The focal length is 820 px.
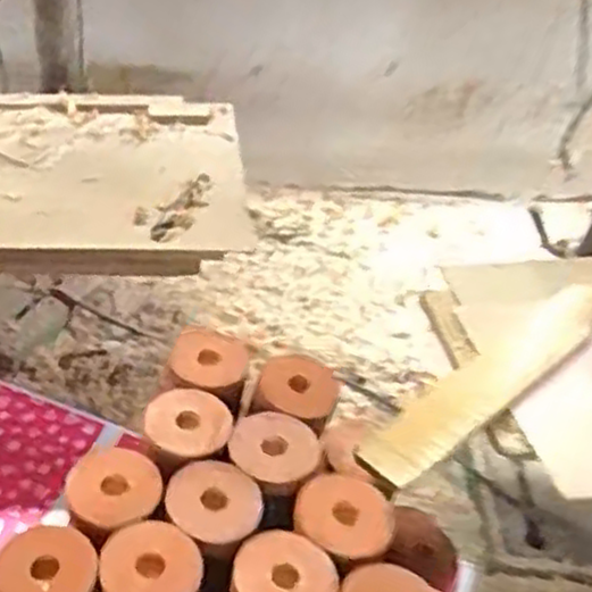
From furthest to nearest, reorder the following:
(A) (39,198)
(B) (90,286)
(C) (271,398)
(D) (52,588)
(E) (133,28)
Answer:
(E) (133,28), (B) (90,286), (A) (39,198), (C) (271,398), (D) (52,588)

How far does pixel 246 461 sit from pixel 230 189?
1.570 feet

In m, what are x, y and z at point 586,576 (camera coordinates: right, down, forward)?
(0.365, 0.358, 1.086)

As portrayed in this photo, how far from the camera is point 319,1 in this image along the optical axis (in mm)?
1567

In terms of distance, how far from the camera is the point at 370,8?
1564 millimetres

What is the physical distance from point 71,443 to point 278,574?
619mm

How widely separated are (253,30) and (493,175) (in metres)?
0.562

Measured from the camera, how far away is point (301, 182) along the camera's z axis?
1.692m

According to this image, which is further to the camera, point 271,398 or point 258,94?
point 258,94

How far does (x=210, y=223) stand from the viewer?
3.384ft

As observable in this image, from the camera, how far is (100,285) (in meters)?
1.340

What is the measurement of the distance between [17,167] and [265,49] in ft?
2.192

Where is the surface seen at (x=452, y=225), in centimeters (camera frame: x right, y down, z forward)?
(31.0, -14.1, 171.3)

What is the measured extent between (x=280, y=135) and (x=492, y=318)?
789 mm

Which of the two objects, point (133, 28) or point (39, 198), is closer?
point (39, 198)

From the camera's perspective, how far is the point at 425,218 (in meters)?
1.704

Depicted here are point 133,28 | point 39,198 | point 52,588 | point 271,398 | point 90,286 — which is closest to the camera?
point 52,588

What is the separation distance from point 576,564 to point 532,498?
0.097 meters

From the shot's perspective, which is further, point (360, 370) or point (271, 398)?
point (360, 370)

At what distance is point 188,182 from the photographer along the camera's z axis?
108.1 cm

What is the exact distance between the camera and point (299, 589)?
2.024ft

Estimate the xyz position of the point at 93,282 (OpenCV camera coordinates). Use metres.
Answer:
(-0.339, -0.023, 1.335)

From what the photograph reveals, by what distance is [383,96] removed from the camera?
5.360 ft
